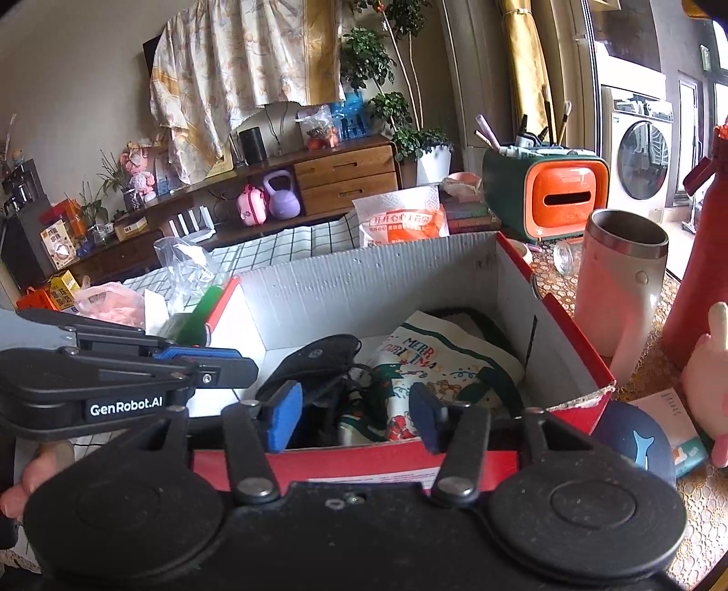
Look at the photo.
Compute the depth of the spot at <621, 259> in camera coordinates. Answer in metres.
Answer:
0.208 m
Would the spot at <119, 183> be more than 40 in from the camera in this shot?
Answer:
yes
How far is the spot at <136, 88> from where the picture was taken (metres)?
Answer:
1.377 m
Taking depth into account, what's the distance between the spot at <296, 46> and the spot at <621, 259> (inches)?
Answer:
72.0 in
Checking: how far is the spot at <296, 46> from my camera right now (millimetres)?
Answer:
1352 mm
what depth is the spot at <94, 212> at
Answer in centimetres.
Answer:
177.4 cm
